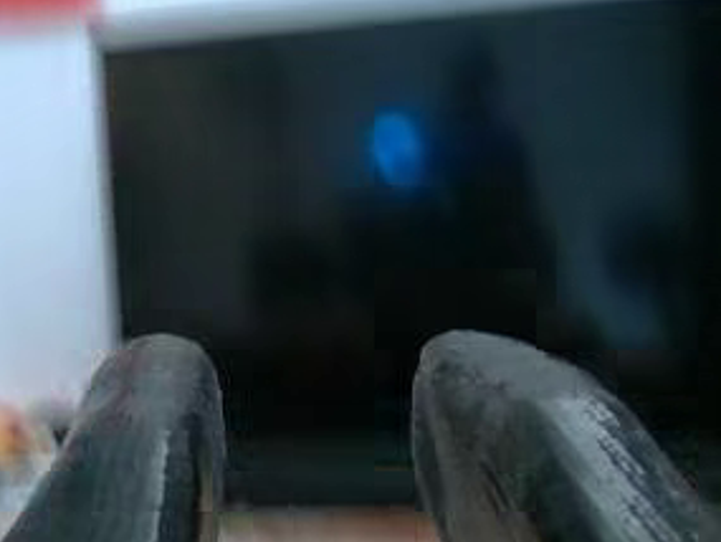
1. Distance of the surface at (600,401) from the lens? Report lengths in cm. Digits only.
8.1
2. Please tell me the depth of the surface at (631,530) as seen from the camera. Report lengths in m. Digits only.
0.067
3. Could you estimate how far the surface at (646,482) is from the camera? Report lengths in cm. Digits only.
7.1
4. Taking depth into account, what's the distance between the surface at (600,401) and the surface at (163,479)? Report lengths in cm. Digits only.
3.4
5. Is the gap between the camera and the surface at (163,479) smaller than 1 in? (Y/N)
N.
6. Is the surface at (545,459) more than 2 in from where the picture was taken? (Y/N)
Y.
